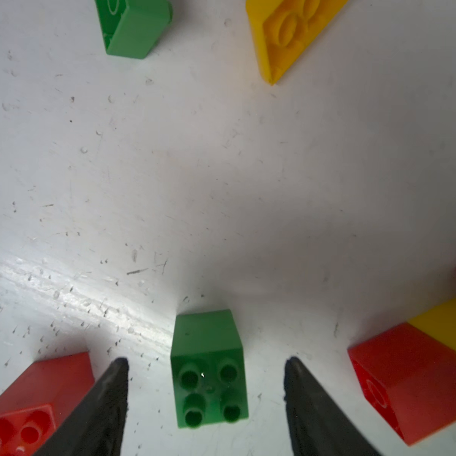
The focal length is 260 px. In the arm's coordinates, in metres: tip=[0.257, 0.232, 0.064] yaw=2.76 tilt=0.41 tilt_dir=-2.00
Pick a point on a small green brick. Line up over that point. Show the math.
Small green brick: pixel (206, 344)
Going straight down, the gripper lands at: (208, 348)
Error right in the image ~ 0.000 m
Error up in the image ~ 0.000 m
Image right, in the arm's axes = (cos(yaw), sin(yaw)) = (cos(2.76), sin(2.76)) = (-0.928, 0.372)
Image up, in the arm's axes = (-sin(yaw), cos(yaw)) = (-0.372, -0.928)
Move = error right * image right + error up * image up = 0.000 * (-0.928, 0.372) + 0.000 * (-0.372, -0.928) = (0.000, 0.000) m
New position = tip + move = (0.257, 0.232) + (0.000, 0.000) = (0.257, 0.232) m
Distance to move = sqrt(0.000**2 + 0.000**2) = 0.000 m
Lined up before the move (within 0.02 m)? 0.000 < 0.02, so yes
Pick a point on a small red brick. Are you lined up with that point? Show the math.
Small red brick: pixel (41, 394)
Going straight down, the gripper lands at: (208, 348)
Error right in the image ~ -0.075 m
Error up in the image ~ -0.023 m
Image right, in the arm's axes = (cos(yaw), sin(yaw)) = (cos(2.76), sin(2.76)) = (-0.928, 0.372)
Image up, in the arm's axes = (-sin(yaw), cos(yaw)) = (-0.372, -0.928)
Move = error right * image right + error up * image up = -0.075 * (-0.928, 0.372) + (-0.023) * (-0.372, -0.928) = (0.078, -0.007) m
New position = tip + move = (0.257, 0.232) + (0.078, -0.007) = (0.335, 0.225) m
Distance to move = sqrt(0.078**2 + (-0.007)**2) = 0.078 m
Lined up (within 0.02 m)? 0.078 >= 0.02, so no
